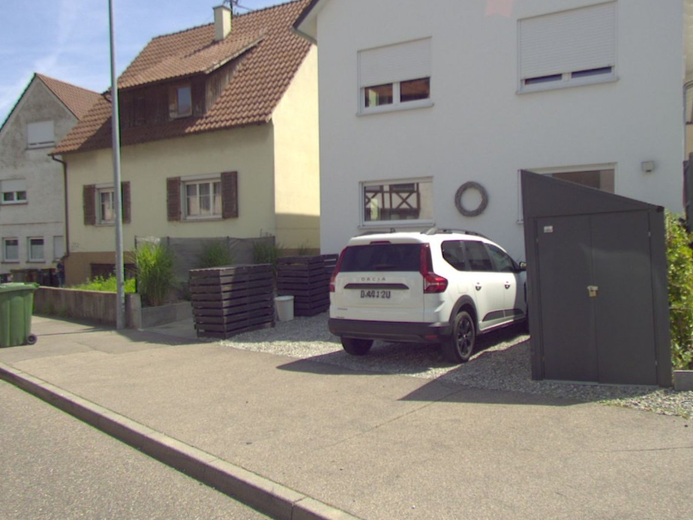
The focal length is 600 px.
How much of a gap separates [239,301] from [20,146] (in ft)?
87.7

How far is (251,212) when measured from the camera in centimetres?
1723

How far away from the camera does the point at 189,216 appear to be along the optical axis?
18.8 m

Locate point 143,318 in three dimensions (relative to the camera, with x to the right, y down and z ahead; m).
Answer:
(-4.13, 1.15, 12.08)

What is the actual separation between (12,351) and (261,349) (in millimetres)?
4315

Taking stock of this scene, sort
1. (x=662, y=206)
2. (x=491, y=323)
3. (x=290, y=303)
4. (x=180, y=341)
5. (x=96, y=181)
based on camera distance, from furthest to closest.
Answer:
(x=96, y=181) → (x=290, y=303) → (x=180, y=341) → (x=491, y=323) → (x=662, y=206)

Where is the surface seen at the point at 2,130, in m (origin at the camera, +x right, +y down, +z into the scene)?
(-18.32, -6.67, 31.59)

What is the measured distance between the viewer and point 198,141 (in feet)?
59.6

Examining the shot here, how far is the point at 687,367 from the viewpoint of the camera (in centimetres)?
543

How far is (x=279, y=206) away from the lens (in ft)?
55.7

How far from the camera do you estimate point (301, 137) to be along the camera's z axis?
1802 centimetres

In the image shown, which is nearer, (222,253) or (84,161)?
(222,253)

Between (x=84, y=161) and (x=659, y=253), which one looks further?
(x=84, y=161)

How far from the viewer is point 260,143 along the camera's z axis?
1703 cm

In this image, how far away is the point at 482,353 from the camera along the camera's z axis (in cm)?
798

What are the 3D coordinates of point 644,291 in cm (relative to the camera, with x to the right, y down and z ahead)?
(274, 28, 554)

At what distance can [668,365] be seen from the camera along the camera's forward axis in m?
5.39

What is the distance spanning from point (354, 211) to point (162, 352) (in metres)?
6.11

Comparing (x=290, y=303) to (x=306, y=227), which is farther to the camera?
(x=306, y=227)

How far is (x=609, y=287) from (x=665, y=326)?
1.85 feet

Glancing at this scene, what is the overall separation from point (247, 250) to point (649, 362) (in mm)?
11650

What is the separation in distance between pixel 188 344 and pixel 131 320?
2.93 m

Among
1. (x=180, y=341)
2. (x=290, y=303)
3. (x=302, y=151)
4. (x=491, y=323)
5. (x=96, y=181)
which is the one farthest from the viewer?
(x=96, y=181)
